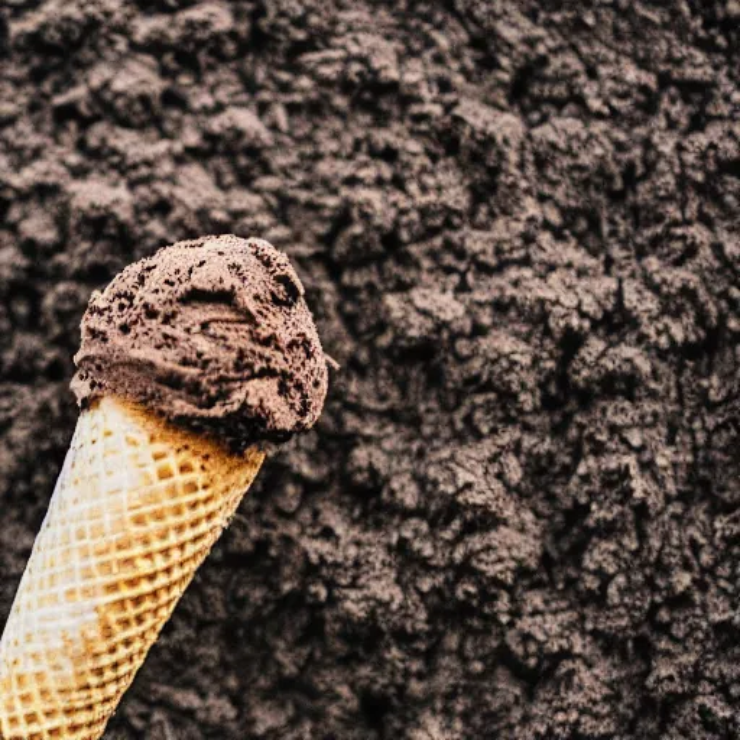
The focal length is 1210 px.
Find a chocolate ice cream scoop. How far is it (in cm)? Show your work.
Position in the image: (208, 343)
Opposite edges: (84, 317), (324, 366)
Size in pixels = sqrt((324 - 84)^2 + (366 - 317)^2) = 245 px
Actual size: about 6.0 cm
Distance from the camera = focal length * actual size / size in pixels = 1210 * 6.0 / 245 = 29.6 cm
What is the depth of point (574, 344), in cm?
37.3
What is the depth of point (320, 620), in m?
0.371
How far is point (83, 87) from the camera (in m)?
0.383
